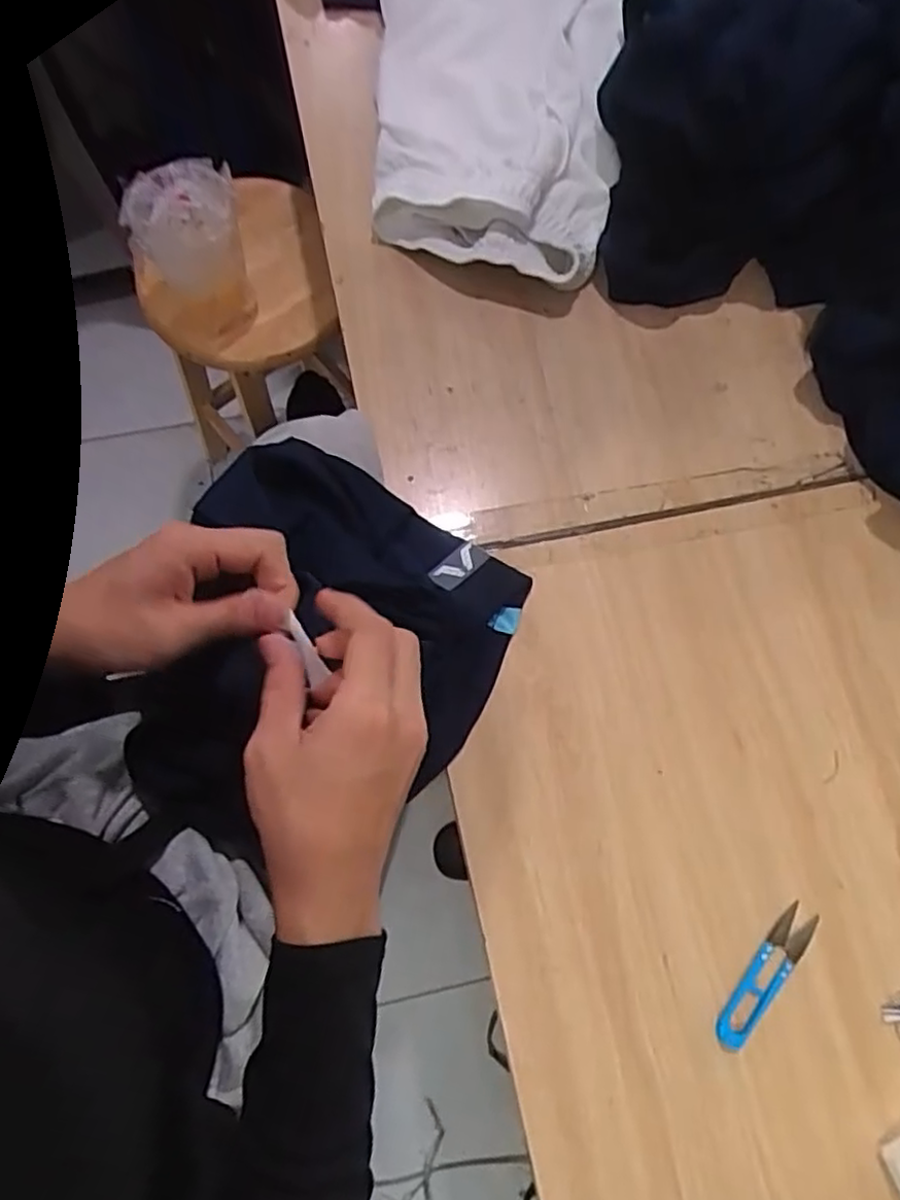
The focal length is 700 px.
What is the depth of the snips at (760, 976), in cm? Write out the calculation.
Edges: (813, 916), (727, 1051)
Actual size ≈ 12.4 cm
Apparent size = √((813 − 727)² + (1051 − 916)²) = 160 px
Distance from the camera = focal length × actual size ÷ apparent size = 700 × 12.4 ÷ 160 = 54.2 cm
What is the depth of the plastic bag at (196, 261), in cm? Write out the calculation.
Edges: (176, 160), (209, 342)
Actual size ≈ 22.4 cm
Apparent size = √((209 − 176)² + (342 − 160)²) = 185 px
Distance from the camera = focal length × actual size ÷ apparent size = 700 × 22.4 ÷ 185 = 84.8 cm
